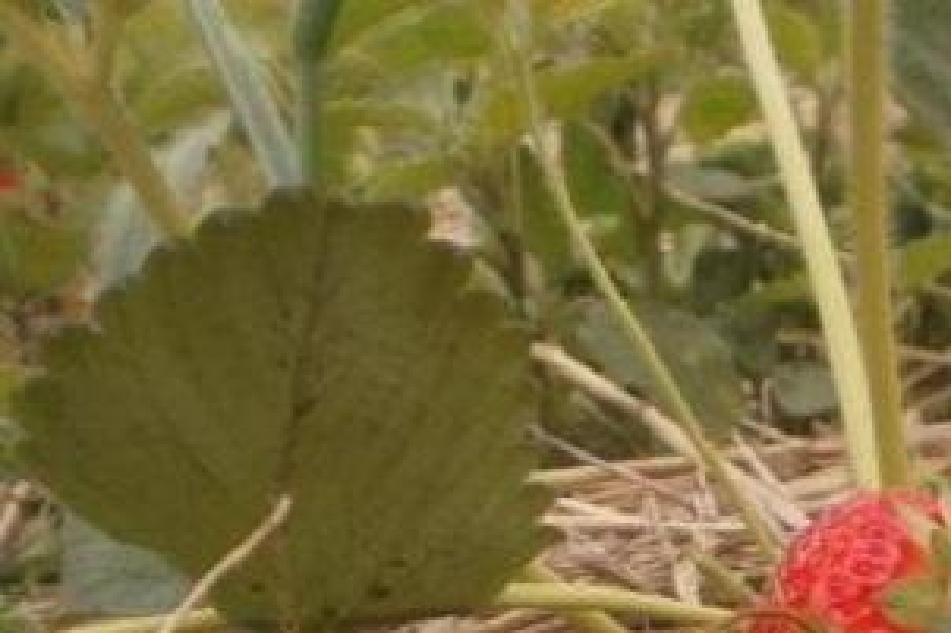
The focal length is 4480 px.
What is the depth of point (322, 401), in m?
0.375
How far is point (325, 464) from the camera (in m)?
0.382
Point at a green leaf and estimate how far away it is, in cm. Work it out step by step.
Location: (303, 420)
Edges: (45, 357), (530, 464)
Size in pixels = sqrt((530 - 45)^2 + (464 - 357)^2) = 497 px
Real size: about 4.2 cm
Distance from the camera = focal length * real size / size in pixels = 4480 * 4.2 / 497 = 37.9 cm
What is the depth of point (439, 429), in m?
0.381
